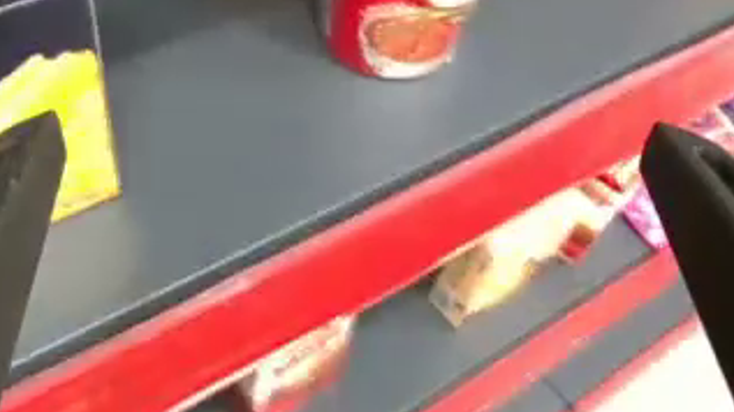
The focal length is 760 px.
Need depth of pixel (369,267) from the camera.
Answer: 14.6 inches
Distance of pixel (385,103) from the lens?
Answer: 15.6 inches
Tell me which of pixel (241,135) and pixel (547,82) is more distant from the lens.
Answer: pixel (547,82)
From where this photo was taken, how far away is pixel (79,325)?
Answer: 11.4 inches
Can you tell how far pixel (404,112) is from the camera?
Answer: 15.6 inches
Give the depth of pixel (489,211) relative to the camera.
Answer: 16.3 inches
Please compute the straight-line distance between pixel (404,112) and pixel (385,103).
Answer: 0.4 inches
